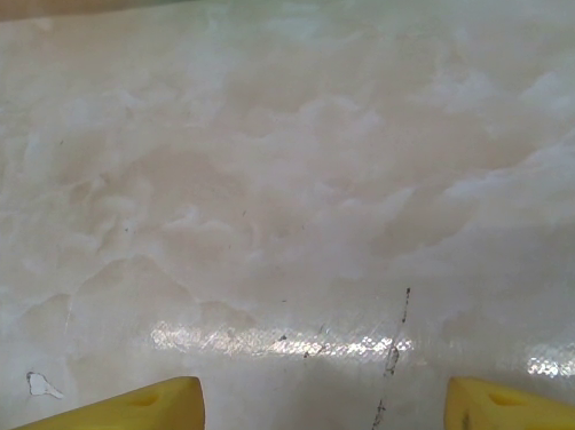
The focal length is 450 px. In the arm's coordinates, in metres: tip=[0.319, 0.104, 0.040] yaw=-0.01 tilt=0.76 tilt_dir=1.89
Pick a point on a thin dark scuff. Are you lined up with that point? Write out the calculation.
Thin dark scuff: pixel (395, 351)
Spot straight below the gripper: (357, 388)
Offset right in the picture ~ 0.011 m
Offset up in the picture ~ 0.009 m
Picture right, in the arm's axes = (cos(yaw), sin(yaw)) = (cos(-0.01), sin(-0.01)) = (1.000, -0.010)
Picture up, in the arm's axes = (-sin(yaw), cos(yaw)) = (0.010, 1.000)
Move = offset right * picture right + offset up * picture up = 0.011 * (1.000, -0.010) + 0.009 * (0.010, 1.000) = (0.011, 0.009) m
Goal = tip + move = (0.319, 0.104) + (0.011, 0.009) = (0.330, 0.113) m
Distance to move = sqrt(0.011**2 + 0.009**2) = 0.014 m
Lined up (within 0.02 m)? 0.014 < 0.02, so yes
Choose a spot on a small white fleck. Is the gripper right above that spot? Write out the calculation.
Small white fleck: pixel (38, 384)
Spot straight below the gripper: (357, 388)
Offset right in the picture ~ -0.108 m
Offset up in the picture ~ -0.001 m
Picture right, in the arm's axes = (cos(yaw), sin(yaw)) = (cos(-0.01), sin(-0.01)) = (1.000, -0.010)
Picture up, in the arm's axes = (-sin(yaw), cos(yaw)) = (0.010, 1.000)
Move = offset right * picture right + offset up * picture up = -0.108 * (1.000, -0.010) + (-0.001) * (0.010, 1.000) = (-0.108, 0.000) m
Goal = tip + move = (0.319, 0.104) + (-0.108, 0.000) = (0.211, 0.104) m
Distance to move = sqrt((-0.108)**2 + 0.000**2) = 0.108 m
Lined up (within 0.02 m)? 0.108 >= 0.02, so no
